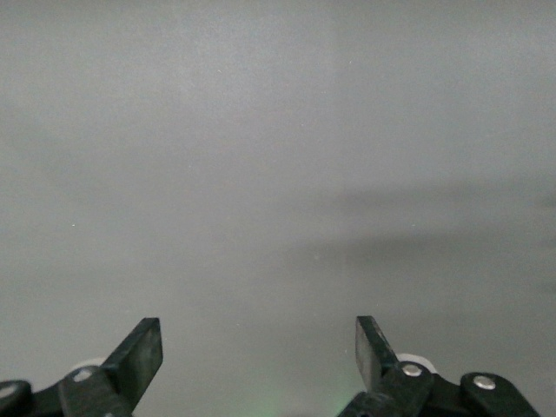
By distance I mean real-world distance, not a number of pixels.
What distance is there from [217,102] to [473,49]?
354mm

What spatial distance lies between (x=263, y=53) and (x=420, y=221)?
335 mm

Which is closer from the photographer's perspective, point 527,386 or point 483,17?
point 483,17

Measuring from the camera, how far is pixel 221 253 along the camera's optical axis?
1.781ft

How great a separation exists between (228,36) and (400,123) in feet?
0.878

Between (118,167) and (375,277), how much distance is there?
17.23 inches

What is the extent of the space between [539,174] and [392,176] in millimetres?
211

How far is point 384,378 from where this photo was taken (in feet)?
0.343

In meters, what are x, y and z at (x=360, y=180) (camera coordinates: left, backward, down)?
(-0.118, -0.499, -0.047)

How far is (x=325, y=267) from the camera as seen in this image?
1.771 feet

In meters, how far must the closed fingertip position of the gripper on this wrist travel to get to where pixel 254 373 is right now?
0.499

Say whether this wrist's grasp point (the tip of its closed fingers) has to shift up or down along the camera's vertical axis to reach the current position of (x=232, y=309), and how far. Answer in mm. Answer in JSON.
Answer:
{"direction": "down", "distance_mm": 103}

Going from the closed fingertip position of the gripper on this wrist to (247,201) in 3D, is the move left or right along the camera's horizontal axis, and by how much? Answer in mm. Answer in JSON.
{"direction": "left", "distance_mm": 41}

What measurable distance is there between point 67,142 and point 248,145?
276 millimetres

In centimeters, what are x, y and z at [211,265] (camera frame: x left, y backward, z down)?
(11.3, -55.0, 8.7)

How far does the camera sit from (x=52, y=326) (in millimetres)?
598

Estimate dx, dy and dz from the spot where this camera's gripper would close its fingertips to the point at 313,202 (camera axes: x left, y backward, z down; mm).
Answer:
(-60, -348, -76)

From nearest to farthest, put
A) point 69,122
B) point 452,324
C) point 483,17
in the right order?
point 483,17, point 69,122, point 452,324

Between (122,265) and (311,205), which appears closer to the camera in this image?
(311,205)

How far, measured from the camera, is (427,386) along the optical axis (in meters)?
0.098

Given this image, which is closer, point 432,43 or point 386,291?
point 432,43

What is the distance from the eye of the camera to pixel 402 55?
1.478 ft

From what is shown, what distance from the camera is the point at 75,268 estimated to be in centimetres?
56.4

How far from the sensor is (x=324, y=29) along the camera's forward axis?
1.466ft

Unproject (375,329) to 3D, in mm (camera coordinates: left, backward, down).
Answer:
(-38, -134, 47)

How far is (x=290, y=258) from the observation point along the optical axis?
1.768 feet

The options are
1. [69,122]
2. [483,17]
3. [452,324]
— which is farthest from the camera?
[452,324]
